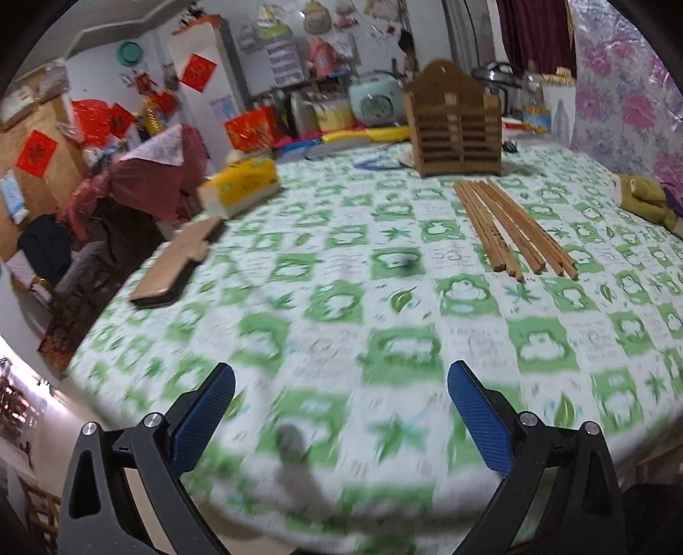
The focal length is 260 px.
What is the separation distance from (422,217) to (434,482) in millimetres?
248

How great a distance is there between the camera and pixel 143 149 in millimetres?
1048

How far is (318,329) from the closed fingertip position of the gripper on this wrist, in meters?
0.05

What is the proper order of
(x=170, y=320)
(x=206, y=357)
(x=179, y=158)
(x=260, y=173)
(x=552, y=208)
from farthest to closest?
(x=179, y=158), (x=260, y=173), (x=552, y=208), (x=170, y=320), (x=206, y=357)

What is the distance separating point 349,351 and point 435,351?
51 mm

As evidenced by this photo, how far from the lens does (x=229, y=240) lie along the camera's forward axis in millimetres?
317

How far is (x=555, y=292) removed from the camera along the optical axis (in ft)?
0.51

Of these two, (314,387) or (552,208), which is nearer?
(314,387)

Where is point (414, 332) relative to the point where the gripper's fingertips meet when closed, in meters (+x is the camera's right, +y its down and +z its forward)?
(0.045, -0.009, 0.027)

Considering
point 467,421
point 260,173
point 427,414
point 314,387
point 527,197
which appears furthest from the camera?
point 260,173

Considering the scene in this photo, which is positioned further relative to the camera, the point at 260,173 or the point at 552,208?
the point at 260,173

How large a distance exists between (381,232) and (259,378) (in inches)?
7.11

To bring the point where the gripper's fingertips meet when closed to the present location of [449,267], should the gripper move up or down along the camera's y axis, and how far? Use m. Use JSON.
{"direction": "up", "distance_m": 0.054}

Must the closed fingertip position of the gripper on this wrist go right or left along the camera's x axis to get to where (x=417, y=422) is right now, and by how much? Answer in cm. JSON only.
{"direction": "right", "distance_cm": 3.7}

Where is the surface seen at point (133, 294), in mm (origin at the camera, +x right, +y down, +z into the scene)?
(-252, 4, 242)

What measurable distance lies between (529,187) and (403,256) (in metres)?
0.27

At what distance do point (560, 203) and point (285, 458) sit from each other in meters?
0.41

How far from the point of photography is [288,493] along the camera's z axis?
9.8 centimetres

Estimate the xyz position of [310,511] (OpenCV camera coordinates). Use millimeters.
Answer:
(-15, 103, 90)

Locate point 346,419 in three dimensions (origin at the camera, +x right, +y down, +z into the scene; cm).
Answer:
(0.2, 6.5, 12.3)

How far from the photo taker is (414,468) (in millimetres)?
97

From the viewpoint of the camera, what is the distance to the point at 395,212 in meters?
0.29

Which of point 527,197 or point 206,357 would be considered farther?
point 527,197

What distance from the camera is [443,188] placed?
32.9 cm

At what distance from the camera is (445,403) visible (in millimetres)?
118

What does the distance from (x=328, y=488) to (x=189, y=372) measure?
0.409 ft

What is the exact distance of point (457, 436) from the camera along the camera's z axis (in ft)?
0.34
